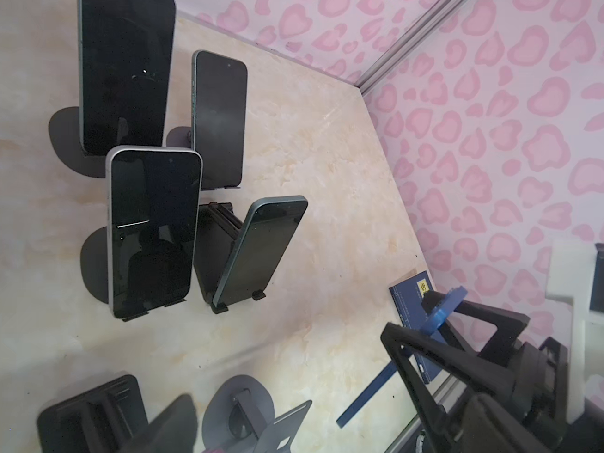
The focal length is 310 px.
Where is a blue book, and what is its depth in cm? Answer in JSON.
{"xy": [408, 291], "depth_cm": 64.5}
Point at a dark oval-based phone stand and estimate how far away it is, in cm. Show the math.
Pixel: (72, 155)
Endpoints: (57, 111), (91, 177)
Apparent span = √((91 − 57)² + (177 − 111)²) = 74 px
True span ≈ 7.5 cm
Depth = focal length × true span ÷ apparent span = 310 × 7.5 ÷ 74 = 31.4 cm
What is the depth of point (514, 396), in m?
0.16
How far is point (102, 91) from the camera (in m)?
0.27
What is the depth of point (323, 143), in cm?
64.3
